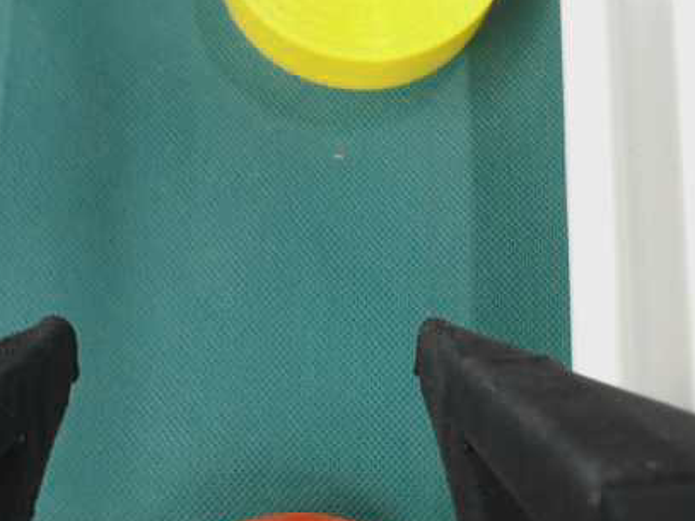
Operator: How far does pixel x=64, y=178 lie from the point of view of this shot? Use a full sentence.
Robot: The range from the camera to pixel x=64, y=178 is 27.2 cm.
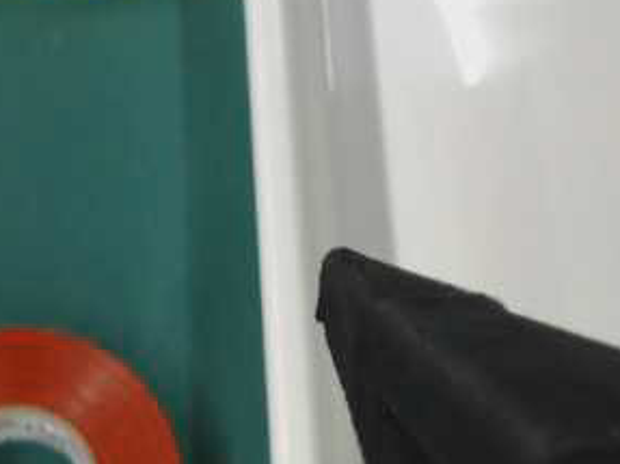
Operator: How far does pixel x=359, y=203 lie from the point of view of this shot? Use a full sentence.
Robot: The range from the camera to pixel x=359, y=203 is 36.6 cm.
